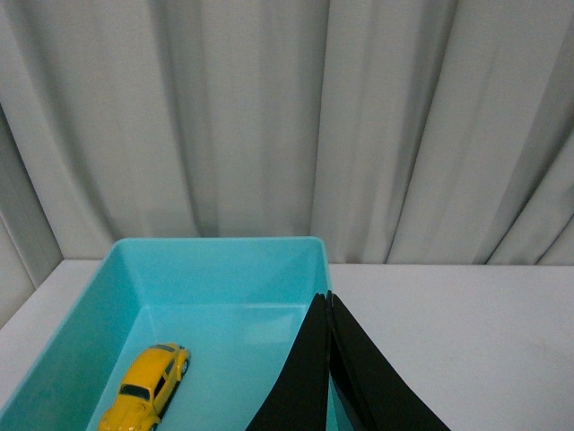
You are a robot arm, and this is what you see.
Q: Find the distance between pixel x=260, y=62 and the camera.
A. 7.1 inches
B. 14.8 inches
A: B
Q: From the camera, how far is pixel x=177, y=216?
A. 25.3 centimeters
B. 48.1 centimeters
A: B
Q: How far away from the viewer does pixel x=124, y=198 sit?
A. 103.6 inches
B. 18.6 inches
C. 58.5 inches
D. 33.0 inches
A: B
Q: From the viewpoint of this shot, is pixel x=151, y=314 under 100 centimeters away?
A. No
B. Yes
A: B
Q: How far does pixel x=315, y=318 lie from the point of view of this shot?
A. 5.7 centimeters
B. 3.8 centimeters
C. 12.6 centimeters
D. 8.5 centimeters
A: D
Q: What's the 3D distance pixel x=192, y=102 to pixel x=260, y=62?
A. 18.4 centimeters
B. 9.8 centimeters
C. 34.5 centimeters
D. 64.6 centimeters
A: B
